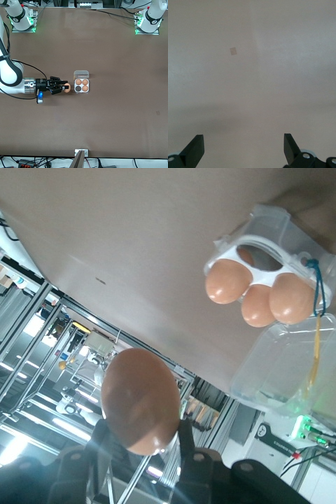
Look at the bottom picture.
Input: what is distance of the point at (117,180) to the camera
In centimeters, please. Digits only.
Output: 28.9
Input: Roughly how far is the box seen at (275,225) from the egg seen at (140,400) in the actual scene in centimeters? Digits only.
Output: 17.2
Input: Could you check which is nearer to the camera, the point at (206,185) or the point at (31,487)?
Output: point at (31,487)
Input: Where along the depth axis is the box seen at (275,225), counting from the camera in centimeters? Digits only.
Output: 21.4
